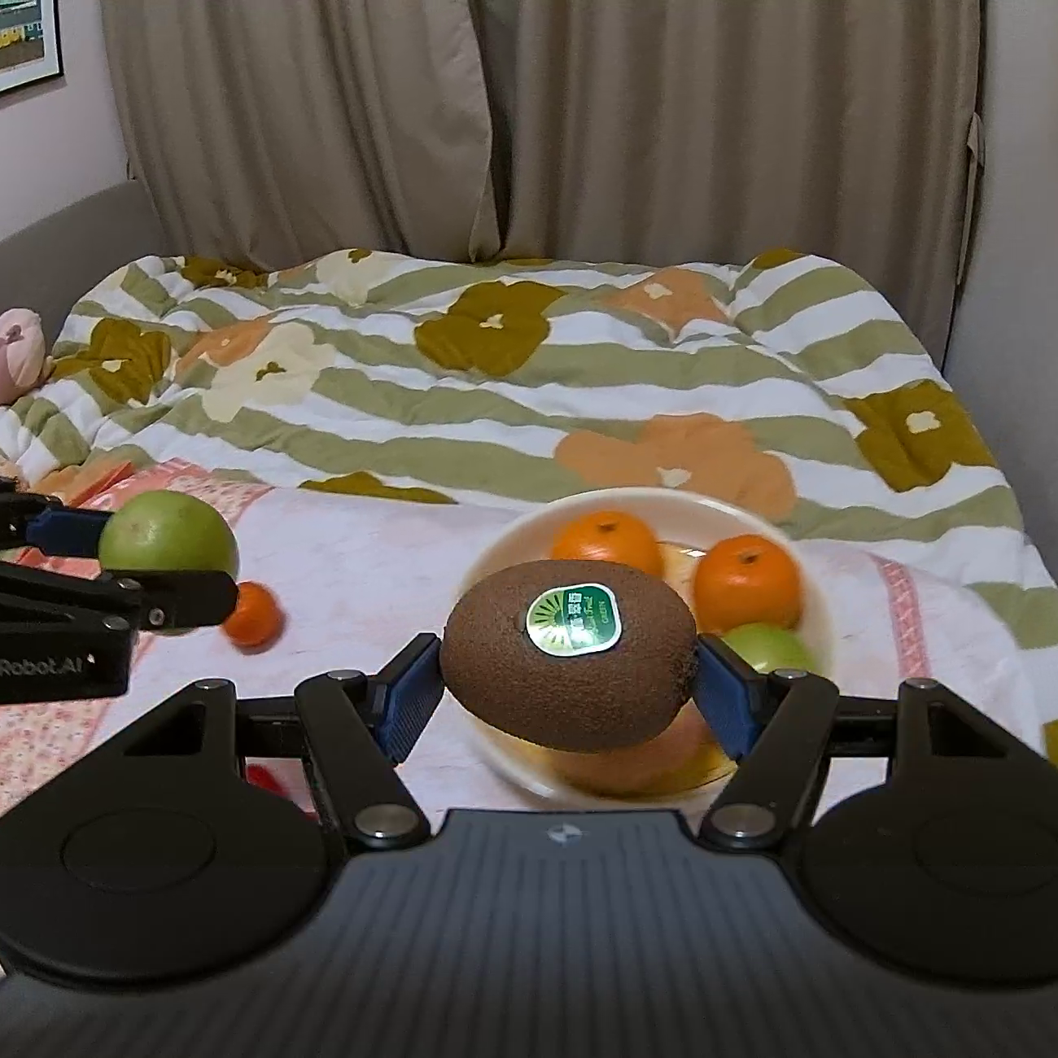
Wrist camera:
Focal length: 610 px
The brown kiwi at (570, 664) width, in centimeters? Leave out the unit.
5.5
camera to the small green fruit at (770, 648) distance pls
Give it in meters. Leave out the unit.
0.237
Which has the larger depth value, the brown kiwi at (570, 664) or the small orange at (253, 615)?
small orange
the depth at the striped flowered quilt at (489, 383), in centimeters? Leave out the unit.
89.5
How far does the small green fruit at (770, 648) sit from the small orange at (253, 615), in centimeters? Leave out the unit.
27.4
